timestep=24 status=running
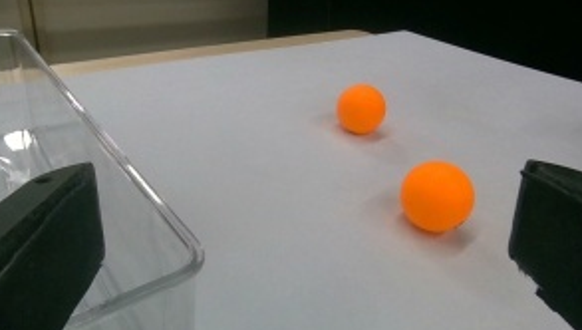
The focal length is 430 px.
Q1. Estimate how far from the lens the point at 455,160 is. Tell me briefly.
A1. About 13.5 in.

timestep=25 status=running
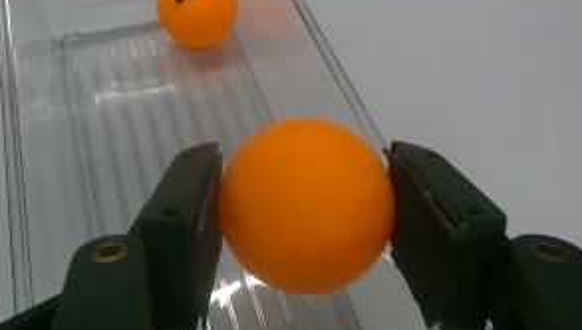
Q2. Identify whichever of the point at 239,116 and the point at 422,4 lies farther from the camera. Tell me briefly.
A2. Probably the point at 422,4.

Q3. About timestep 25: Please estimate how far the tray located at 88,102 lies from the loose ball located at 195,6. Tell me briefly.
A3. Around 2.7 in.

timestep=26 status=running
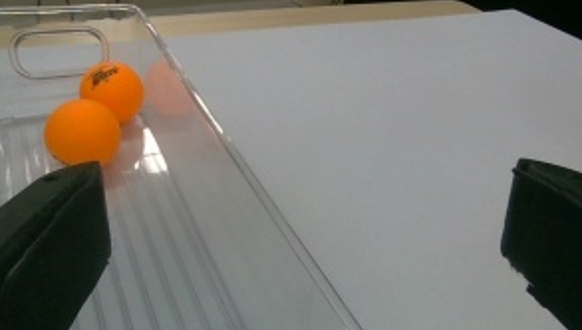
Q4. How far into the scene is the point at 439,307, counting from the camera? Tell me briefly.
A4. Estimated at 8.9 in.

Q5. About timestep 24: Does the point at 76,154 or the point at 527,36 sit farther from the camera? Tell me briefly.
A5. Looks like the point at 527,36.

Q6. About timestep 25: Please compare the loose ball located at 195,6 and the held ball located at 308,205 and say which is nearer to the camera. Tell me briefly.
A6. The held ball, by the look of it.

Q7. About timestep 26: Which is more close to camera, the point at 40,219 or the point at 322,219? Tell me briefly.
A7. That's the point at 40,219.

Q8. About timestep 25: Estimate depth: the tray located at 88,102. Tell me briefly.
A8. Around 8.0 in.

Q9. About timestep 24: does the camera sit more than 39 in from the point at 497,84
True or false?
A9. False

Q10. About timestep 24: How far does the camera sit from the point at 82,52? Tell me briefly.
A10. About 57.8 in from the camera.

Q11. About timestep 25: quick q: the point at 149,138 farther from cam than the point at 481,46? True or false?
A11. False

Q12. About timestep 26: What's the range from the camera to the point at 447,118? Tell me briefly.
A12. Looks like 14.7 in.

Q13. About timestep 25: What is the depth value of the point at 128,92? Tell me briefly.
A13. It's 8.2 in away.

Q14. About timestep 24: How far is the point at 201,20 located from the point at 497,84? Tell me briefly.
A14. About 56.3 in.

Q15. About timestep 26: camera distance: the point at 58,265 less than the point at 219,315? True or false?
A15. True

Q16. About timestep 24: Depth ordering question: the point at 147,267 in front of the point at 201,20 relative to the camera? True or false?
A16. True

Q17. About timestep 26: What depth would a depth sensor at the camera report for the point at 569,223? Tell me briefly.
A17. It's roughly 3.1 in from the lens.

